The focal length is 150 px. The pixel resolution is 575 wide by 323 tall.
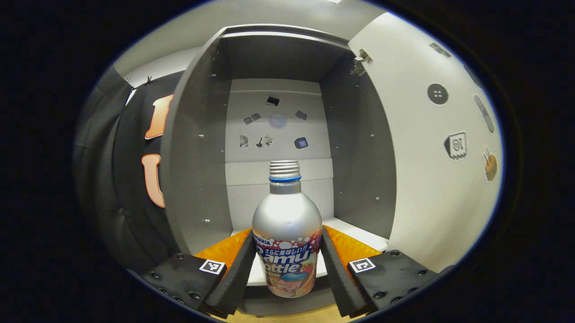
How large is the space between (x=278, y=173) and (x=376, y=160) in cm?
27.3

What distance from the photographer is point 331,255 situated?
0.082 metres

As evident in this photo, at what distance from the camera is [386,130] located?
25.0 centimetres

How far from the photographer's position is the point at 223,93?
0.356 m

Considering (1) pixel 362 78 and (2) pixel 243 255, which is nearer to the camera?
(2) pixel 243 255

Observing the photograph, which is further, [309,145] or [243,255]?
[309,145]

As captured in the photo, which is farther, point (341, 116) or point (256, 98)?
point (256, 98)

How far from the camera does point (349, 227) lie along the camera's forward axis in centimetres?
37.2

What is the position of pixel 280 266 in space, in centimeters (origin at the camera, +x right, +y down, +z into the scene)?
(-0.9, 10.2, 9.6)

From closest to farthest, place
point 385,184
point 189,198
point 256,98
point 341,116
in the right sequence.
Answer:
point 189,198
point 385,184
point 341,116
point 256,98

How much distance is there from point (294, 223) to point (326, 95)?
0.537 metres

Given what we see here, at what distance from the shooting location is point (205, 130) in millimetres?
245

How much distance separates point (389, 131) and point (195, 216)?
1.275ft

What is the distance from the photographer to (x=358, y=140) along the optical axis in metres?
0.354

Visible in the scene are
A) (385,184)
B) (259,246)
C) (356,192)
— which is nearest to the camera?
(259,246)

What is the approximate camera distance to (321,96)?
524 millimetres

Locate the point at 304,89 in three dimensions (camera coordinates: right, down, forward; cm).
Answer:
(5.6, -34.5, 51.5)

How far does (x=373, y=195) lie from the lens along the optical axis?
0.302 metres

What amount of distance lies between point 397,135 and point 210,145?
38.5 centimetres

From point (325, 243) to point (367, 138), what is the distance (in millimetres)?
303

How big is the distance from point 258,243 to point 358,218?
0.344 metres

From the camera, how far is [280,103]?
0.492 meters

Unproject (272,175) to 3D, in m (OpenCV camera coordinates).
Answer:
(-0.014, 0.010, 0.115)
